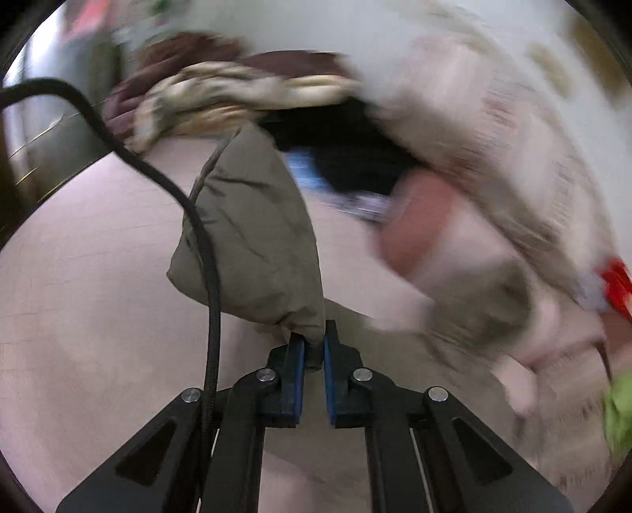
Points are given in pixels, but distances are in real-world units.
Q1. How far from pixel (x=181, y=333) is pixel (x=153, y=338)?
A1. roughly 0.034m

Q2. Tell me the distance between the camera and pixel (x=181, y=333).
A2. Roughly 0.235m.

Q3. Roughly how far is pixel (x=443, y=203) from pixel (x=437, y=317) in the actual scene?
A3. Close to 0.247m.

